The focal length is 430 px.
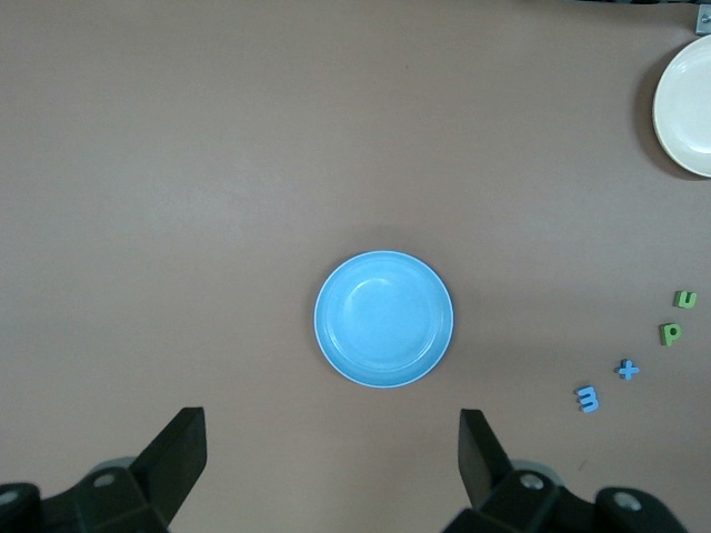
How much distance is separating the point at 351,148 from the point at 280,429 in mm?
438

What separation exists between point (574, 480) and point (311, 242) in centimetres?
54.7

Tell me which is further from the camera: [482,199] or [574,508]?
[482,199]

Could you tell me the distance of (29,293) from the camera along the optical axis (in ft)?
2.12

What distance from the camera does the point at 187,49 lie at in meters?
0.62

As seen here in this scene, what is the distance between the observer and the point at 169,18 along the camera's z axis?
61.9 centimetres

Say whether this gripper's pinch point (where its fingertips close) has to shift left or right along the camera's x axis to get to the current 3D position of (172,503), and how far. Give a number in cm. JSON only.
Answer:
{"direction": "left", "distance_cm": 4.4}

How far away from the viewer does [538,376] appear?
65.0 cm

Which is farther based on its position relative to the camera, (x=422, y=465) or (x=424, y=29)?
(x=422, y=465)

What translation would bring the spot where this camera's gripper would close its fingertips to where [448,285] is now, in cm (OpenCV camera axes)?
(14.3, -4.0, 47.8)

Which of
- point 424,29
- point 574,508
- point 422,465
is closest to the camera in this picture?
point 574,508

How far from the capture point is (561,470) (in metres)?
0.66

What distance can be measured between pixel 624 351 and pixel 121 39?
87.9 centimetres

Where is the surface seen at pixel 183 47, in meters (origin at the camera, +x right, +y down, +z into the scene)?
(-0.255, -0.327, 0.622)

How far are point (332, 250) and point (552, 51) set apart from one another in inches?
16.95

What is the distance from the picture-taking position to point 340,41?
0.62 m

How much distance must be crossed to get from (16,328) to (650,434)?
3.233 feet

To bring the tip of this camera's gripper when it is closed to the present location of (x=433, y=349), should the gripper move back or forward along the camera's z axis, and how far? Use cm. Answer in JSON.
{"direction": "forward", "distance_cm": 46.7}

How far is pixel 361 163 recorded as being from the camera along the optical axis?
0.63 meters

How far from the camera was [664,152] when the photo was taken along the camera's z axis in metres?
0.63

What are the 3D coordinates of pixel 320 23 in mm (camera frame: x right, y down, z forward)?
(-56, -358, 619)

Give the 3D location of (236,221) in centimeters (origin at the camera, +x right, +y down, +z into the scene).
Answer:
(-18.2, -7.4, 63.8)

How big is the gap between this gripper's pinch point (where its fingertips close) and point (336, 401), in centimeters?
51.0

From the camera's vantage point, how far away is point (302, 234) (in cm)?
63.9

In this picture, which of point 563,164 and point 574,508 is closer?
point 574,508

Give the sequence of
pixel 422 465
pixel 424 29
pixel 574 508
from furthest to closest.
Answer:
pixel 422 465 > pixel 424 29 > pixel 574 508

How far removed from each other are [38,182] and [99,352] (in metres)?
0.27
